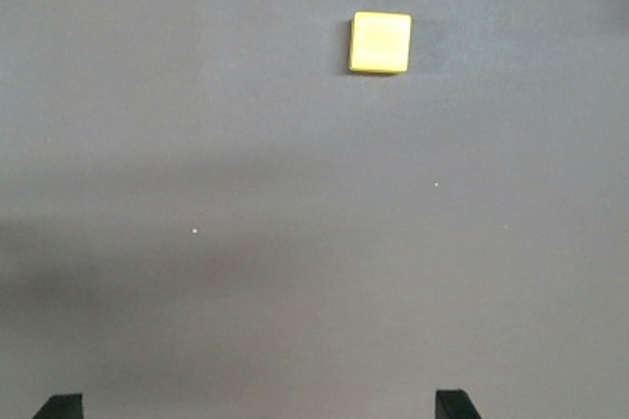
**What is the depth value of the yellow block?**
0.529 meters.

**Give your best guess for how wide the yellow block is.**
0.051 meters.

